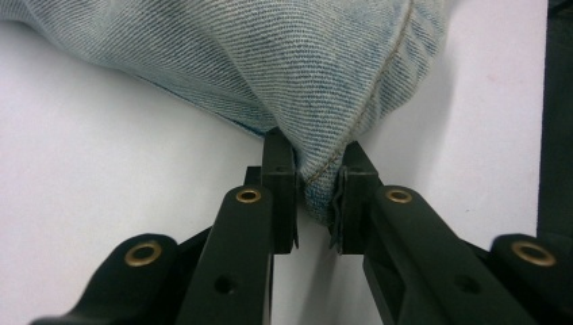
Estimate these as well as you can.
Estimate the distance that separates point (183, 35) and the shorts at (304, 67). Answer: Around 1.7 inches
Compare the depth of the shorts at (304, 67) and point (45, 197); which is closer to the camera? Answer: The shorts at (304, 67)
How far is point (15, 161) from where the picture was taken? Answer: Around 5.1 inches
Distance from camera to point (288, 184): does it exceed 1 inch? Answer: Yes
